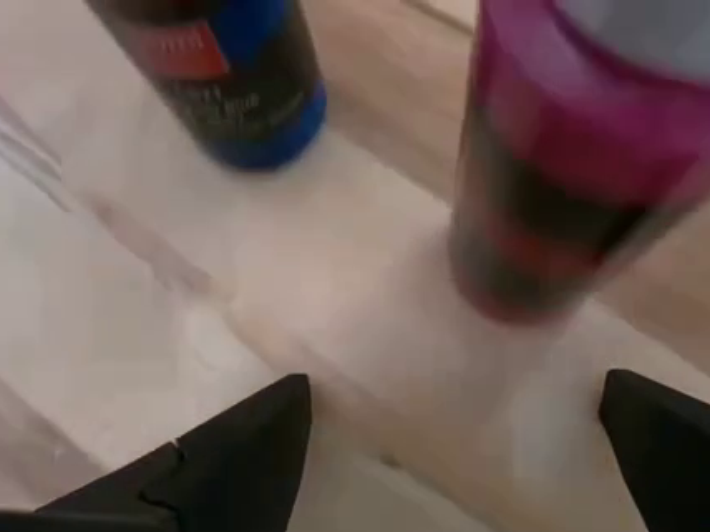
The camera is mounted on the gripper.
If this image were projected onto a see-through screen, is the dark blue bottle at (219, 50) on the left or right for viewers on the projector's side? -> left
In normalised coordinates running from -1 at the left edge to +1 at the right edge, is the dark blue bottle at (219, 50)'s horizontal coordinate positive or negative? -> negative
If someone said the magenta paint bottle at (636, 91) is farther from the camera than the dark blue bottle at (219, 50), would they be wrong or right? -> wrong
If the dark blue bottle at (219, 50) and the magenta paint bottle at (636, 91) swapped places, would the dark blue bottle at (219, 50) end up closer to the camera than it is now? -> yes
